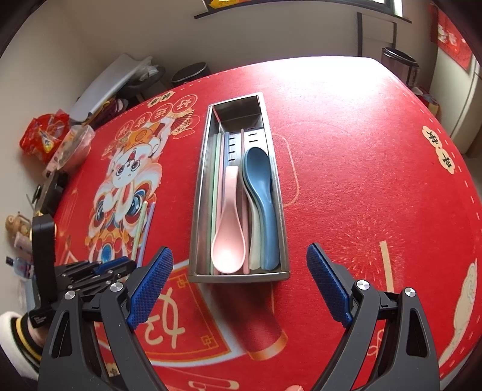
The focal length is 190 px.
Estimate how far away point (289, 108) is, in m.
0.30
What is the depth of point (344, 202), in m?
0.20
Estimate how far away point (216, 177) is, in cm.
25.8
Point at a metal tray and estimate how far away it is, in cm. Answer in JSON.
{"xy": [231, 115], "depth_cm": 31.6}
